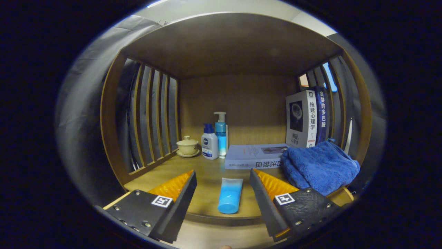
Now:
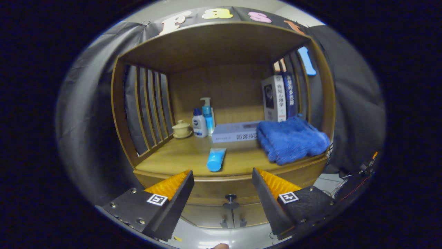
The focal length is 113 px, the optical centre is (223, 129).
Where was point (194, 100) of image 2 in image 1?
[206, 113]
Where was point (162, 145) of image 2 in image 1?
[161, 162]
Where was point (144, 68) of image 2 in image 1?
[150, 67]
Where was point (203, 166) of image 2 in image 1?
[212, 204]
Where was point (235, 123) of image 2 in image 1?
[252, 145]
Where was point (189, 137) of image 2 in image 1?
[195, 156]
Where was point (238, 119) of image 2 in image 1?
[256, 140]
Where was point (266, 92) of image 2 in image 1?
[292, 110]
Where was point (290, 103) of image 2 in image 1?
[322, 126]
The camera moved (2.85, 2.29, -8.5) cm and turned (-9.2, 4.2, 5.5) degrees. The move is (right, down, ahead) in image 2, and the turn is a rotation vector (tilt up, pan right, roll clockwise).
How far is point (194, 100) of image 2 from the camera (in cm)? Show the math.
In image 1: (206, 113)
Lens distortion: too large to triangulate
Estimated depth ≈ 51.5 cm
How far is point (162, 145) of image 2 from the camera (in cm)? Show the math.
In image 1: (161, 162)
Lens distortion: too large to triangulate
Estimated depth ≈ 39.9 cm
